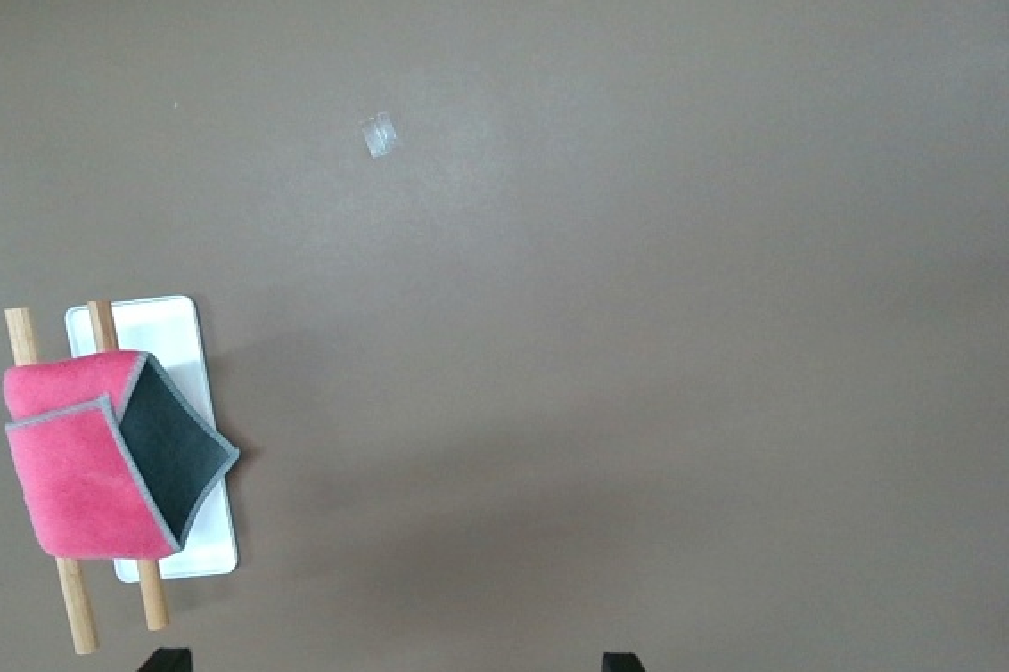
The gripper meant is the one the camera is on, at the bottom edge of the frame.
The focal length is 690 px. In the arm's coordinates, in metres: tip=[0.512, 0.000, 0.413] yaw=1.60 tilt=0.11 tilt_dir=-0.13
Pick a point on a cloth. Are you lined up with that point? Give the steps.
Cloth: at (120, 462)
Spot straight below the gripper: (440, 378)
Gap right in the image: about -0.216 m
Gap up in the image: about -0.035 m
Image right, in the arm's axes = (cos(yaw), sin(yaw)) = (cos(1.60), sin(1.60)) = (-0.029, 1.000)
Image up, in the arm's axes = (-sin(yaw), cos(yaw)) = (-1.000, -0.029)
Move = gap right * image right + gap up * image up = -0.216 * (-0.029, 1.000) + (-0.035) * (-1.000, -0.029) = (0.041, -0.215) m
Target = tip + move = (0.512, 0.000) + (0.041, -0.215) = (0.553, -0.215) m
Distance to move = sqrt(0.041^2 + (-0.215)^2) = 0.219 m
Lined up (within 0.02 m)? 0.219 >= 0.02, so no
